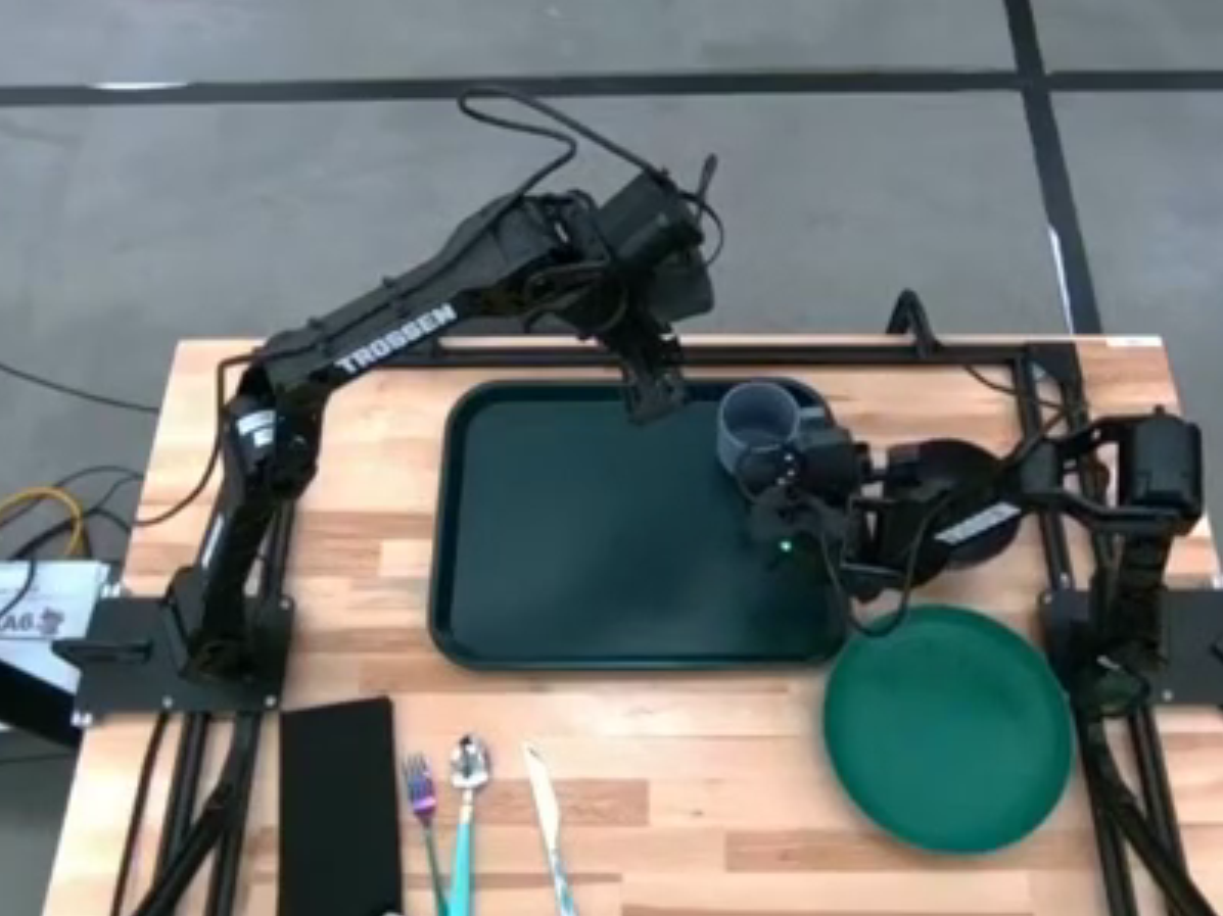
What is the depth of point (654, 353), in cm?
83.6
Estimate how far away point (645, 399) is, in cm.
82.0
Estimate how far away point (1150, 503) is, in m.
0.690
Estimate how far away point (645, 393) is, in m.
0.821
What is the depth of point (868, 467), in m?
1.011
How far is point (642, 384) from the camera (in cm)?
82.3
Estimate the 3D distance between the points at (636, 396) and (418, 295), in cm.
21.1
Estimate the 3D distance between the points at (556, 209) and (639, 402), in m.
0.174
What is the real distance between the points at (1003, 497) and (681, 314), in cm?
29.6
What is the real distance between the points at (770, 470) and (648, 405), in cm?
23.7
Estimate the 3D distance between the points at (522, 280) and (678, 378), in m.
0.184
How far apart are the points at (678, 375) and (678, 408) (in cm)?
2.8
